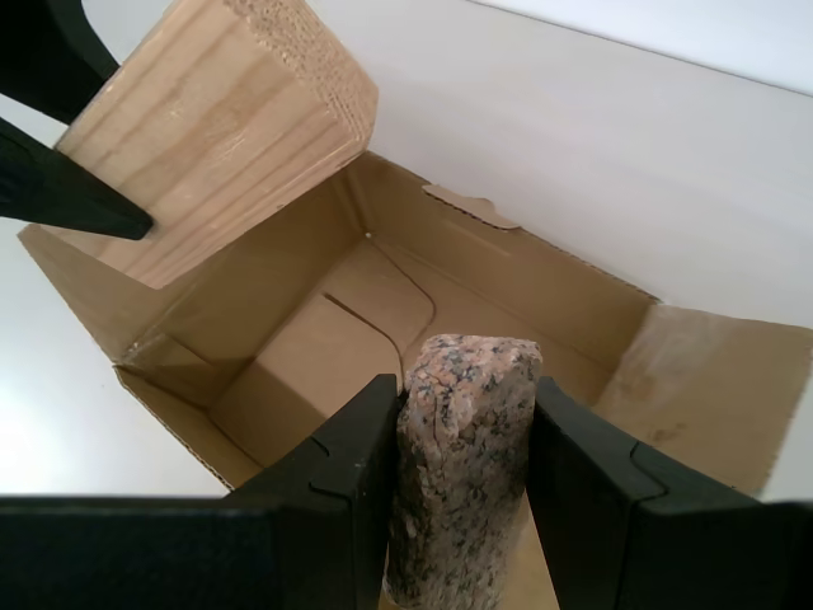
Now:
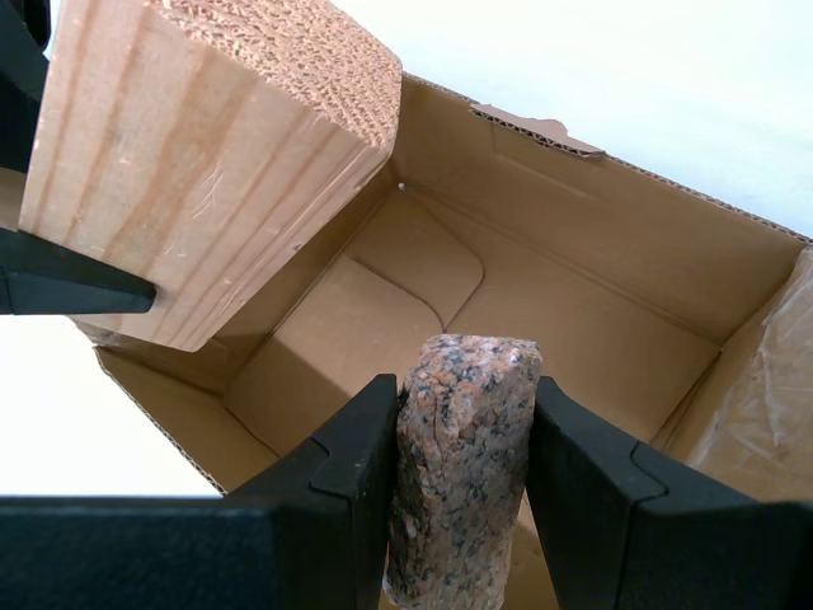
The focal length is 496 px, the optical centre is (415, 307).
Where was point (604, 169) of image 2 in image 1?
[521, 239]
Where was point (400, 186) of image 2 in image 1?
[367, 235]
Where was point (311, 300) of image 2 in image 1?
[289, 330]
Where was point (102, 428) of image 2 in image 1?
[96, 439]
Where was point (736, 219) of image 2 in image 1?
[610, 281]
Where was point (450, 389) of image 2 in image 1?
moved
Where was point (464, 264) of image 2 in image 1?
[418, 304]
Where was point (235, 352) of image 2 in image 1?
[223, 373]
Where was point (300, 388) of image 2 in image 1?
[277, 404]
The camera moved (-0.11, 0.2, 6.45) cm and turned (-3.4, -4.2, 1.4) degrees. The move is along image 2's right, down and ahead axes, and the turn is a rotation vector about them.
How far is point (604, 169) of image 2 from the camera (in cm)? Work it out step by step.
Same point in image 1: (521, 239)
Lens distortion: small
Without the rotation = (521, 239) rotated by (3.4, 4.2, -1.4) degrees = (559, 204)
Disparity in x = 559 - 604 = -45 px
Pixels from centre = 559 - 415 = 144 px
Depth = (focal length × move right - pixels from centre × move ahead) / disparity = (496 × (-0.11) - 144 × 6.45) / (-45) = (-54.56 - 928.8) / (-45) = -983.36 / (-45) = 21.9 cm
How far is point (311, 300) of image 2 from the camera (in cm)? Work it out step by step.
Same point in image 1: (289, 330)
Lens distortion: small
Without the rotation = (289, 330) rotated by (3.4, 4.2, -1.4) degrees = (327, 303)
Disparity in x = 327 - 311 = 16 px
Pixels from centre = 327 - 415 = -88 px
Depth = (focal length × move right - pixels from centre × move ahead) / disparity = (496 × (-0.11) - (-88) × 6.45) / 16 = (-54.56 - (-567.6)) / 16 = 513.04 / 16 = 32.1 cm
